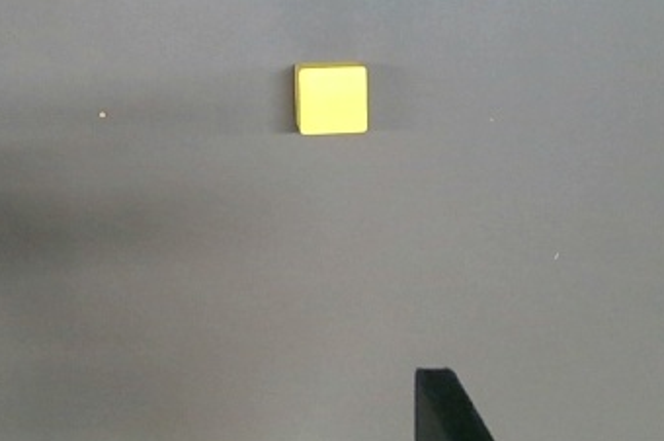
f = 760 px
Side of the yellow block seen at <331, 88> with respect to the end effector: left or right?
Right
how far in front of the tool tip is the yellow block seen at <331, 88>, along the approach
40 centimetres
